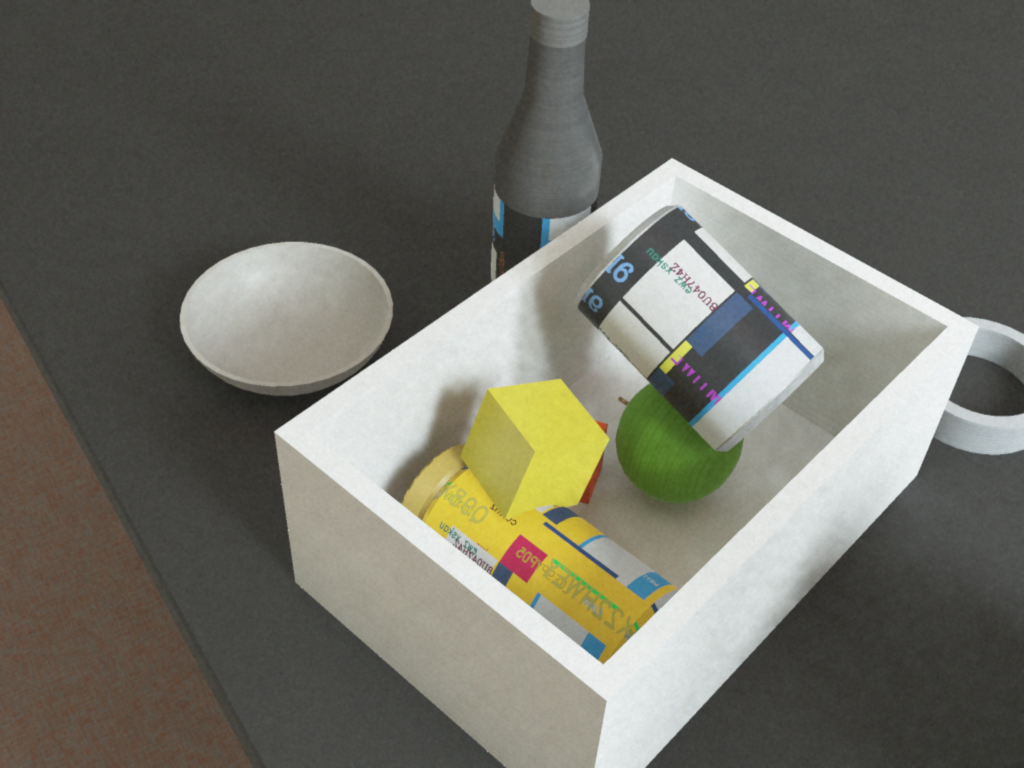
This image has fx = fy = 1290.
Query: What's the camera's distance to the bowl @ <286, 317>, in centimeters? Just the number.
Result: 81.4
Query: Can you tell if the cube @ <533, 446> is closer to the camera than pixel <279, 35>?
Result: yes
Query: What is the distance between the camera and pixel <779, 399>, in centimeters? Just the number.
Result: 61.4
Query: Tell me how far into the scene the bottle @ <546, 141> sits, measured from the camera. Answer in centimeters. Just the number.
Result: 69.0
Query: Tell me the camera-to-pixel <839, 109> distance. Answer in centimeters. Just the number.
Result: 100.7
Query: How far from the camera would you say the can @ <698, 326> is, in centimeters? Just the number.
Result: 61.9
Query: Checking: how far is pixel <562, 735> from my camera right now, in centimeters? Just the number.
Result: 55.0
